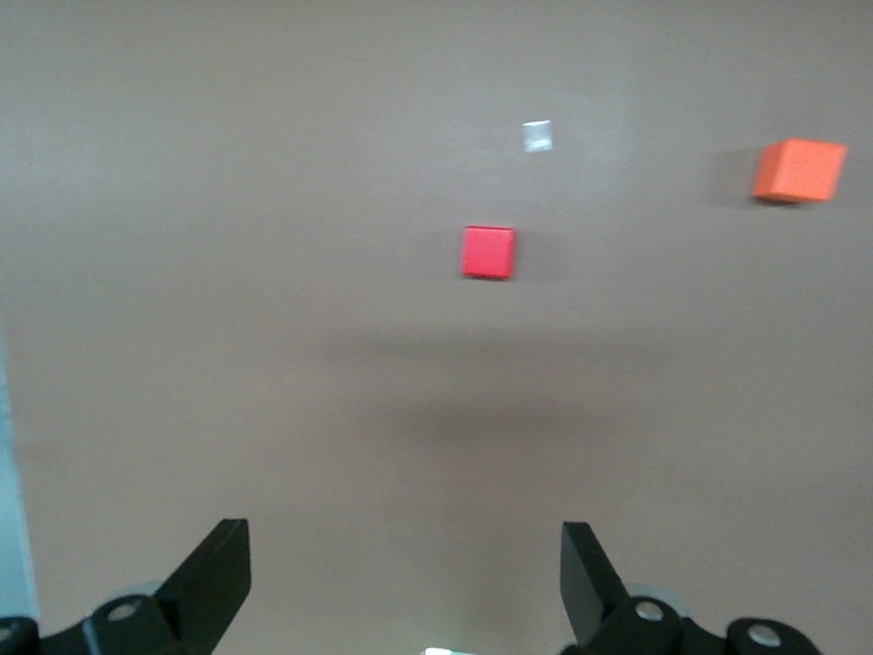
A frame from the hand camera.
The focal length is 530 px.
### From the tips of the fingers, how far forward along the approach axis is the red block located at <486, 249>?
375 mm

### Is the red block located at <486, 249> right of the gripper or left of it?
right

